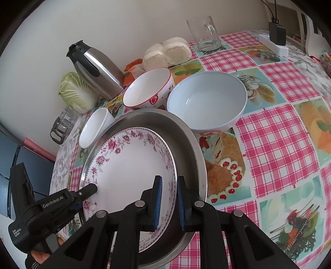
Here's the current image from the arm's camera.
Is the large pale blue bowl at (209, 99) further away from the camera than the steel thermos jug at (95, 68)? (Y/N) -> N
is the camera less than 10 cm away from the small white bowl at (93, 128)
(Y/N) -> N
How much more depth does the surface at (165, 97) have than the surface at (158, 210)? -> 12.7 cm
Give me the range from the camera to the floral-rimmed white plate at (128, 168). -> 19.2 cm
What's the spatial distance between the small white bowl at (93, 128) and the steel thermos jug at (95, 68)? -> 18.7 cm
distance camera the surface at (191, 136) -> 12.9 cm
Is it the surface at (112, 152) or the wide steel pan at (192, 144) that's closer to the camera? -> the wide steel pan at (192, 144)
